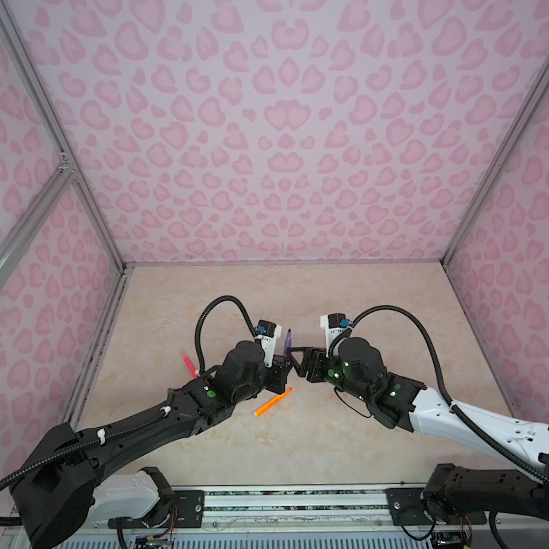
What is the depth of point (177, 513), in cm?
73.8
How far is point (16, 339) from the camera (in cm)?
78.1
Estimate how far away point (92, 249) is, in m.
1.109
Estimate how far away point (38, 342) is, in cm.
85.4
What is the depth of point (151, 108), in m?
0.869
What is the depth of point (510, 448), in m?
0.456
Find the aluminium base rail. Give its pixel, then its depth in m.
(226, 508), 0.761 m
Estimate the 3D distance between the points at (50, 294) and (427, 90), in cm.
109.2
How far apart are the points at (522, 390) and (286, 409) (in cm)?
63.9
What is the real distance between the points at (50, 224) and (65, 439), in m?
0.667
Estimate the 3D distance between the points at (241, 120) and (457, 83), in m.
0.535
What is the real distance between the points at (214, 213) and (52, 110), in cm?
48.9
